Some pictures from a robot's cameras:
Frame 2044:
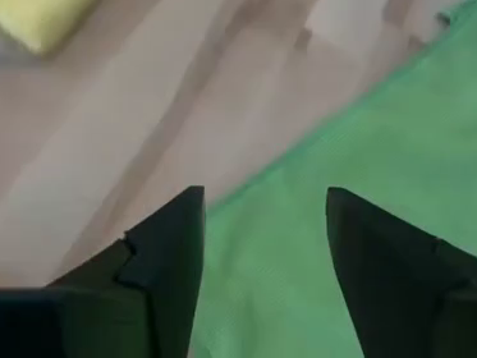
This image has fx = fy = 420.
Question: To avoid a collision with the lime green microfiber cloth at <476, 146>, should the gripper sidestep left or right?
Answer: left

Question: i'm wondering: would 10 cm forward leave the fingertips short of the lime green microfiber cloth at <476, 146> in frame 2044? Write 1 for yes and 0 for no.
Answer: 1

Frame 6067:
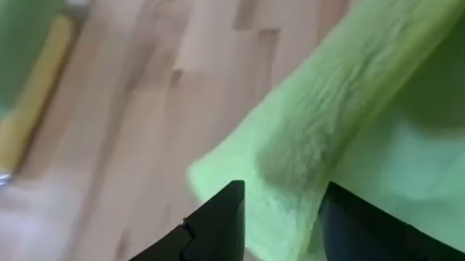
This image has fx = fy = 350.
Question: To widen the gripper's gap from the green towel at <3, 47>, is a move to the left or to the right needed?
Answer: right

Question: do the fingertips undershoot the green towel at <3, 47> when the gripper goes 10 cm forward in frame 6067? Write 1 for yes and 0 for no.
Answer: 1

